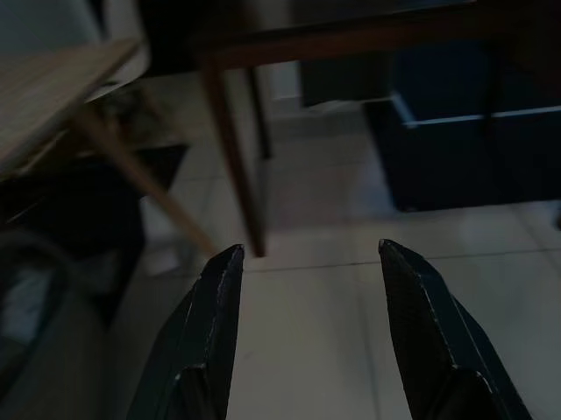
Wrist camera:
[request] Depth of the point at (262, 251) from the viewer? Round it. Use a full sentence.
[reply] In this image, the depth of the point at (262, 251) is roughly 110 cm.
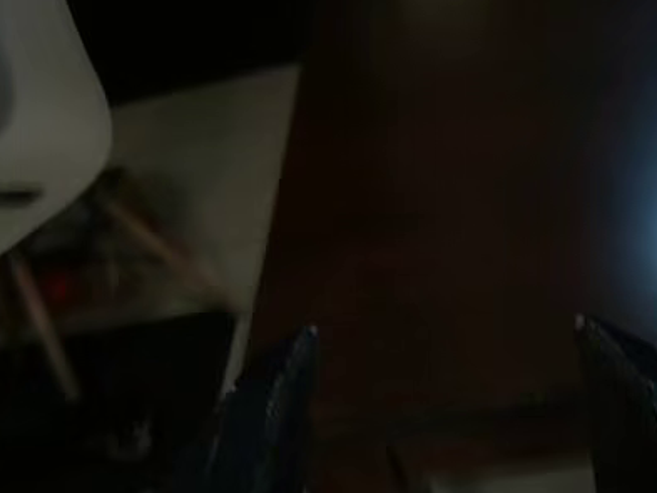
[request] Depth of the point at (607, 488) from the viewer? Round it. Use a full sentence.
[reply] In this image, the depth of the point at (607, 488) is roughly 9 cm.
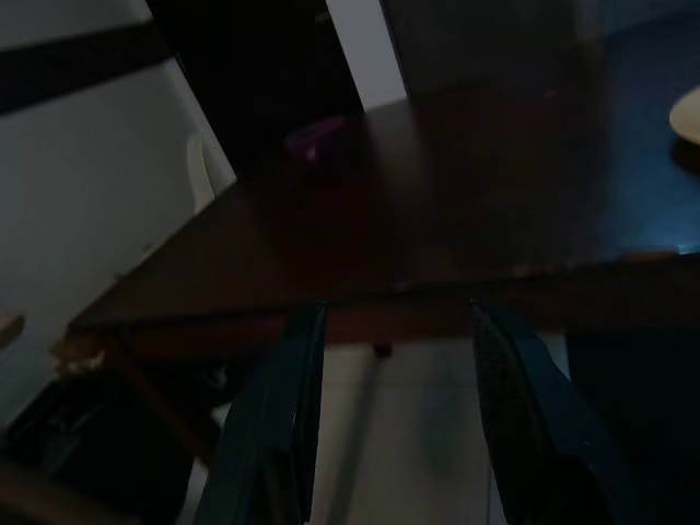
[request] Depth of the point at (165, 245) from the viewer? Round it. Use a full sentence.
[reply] In this image, the depth of the point at (165, 245) is roughly 74 cm.
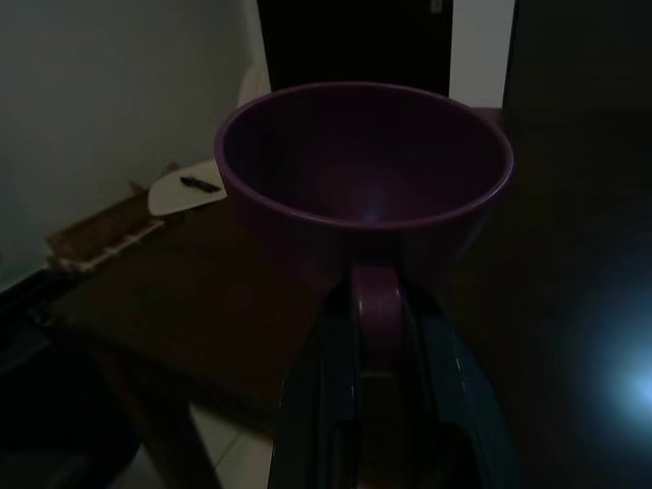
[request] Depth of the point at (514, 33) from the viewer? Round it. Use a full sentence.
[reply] In this image, the depth of the point at (514, 33) is roughly 97 cm.
